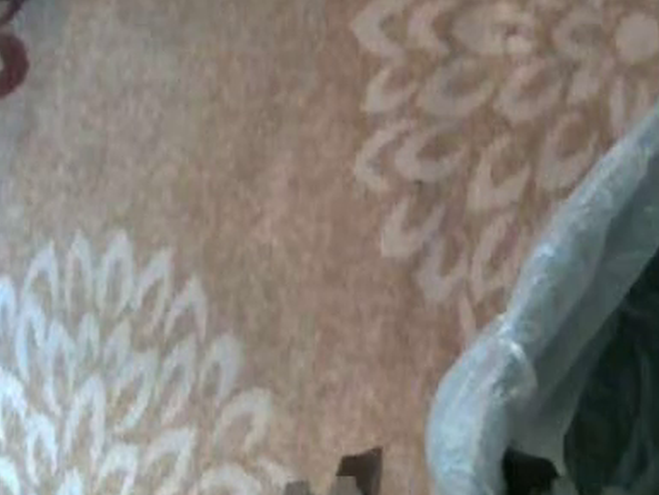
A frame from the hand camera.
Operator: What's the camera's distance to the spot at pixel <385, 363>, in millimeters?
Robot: Around 415 mm.
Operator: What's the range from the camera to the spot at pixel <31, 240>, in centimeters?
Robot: Around 53.1 cm.
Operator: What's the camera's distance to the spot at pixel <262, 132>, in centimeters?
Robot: Around 45.7 cm.
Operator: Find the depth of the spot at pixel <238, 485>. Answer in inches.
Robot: Around 16.8 in.
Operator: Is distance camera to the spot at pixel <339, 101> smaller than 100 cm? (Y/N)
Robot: Y.
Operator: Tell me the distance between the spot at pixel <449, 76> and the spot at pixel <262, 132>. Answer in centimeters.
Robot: Around 15.0 cm.
